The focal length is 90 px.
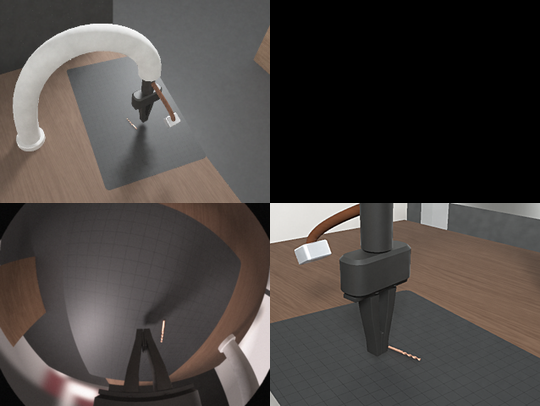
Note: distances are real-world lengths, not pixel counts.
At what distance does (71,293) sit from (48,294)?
52.60 inches

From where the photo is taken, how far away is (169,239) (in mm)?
97

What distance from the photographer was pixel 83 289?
128 mm

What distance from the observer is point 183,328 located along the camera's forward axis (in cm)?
16.9

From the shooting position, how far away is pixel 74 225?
0.265ft

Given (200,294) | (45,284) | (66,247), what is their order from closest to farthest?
1. (66,247)
2. (200,294)
3. (45,284)

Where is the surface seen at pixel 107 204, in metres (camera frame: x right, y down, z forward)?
(-0.038, -0.138, 0.070)

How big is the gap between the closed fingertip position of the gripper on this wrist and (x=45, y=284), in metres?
1.427

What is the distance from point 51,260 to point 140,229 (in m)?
1.237

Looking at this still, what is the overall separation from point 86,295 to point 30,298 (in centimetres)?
145.2

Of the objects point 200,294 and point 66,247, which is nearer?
point 66,247

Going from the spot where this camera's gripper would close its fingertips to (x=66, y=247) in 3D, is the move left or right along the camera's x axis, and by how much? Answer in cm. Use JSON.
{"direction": "left", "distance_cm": 11.8}

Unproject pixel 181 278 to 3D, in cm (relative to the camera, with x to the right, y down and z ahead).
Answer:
(6.9, -3.9, 12.2)

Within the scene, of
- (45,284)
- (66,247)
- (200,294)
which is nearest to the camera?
(66,247)

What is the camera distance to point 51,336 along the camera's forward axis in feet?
4.215

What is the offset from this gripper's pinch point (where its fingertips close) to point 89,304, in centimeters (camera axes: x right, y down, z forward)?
(-8.9, -4.7, -0.7)

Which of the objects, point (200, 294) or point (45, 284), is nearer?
point (200, 294)

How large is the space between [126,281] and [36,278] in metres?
1.565

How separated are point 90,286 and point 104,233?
7.9cm

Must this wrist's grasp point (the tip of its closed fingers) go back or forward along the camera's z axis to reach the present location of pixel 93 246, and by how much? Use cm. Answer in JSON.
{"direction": "back", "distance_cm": 4.7}

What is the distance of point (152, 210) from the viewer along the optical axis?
0.253ft

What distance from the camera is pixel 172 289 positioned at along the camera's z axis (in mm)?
131

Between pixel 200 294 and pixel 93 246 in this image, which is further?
pixel 200 294

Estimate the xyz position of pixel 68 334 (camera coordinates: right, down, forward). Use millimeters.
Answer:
(-1109, 496, 1216)

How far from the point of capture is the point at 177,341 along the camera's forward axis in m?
0.188

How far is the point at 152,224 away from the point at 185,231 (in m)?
0.049

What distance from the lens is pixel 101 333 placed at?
0.171 meters
